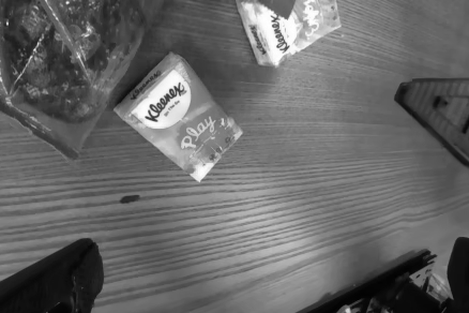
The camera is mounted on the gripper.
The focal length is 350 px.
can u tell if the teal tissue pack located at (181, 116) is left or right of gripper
It's left for the teal tissue pack located at (181, 116).

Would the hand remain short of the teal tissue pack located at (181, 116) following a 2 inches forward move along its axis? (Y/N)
Y

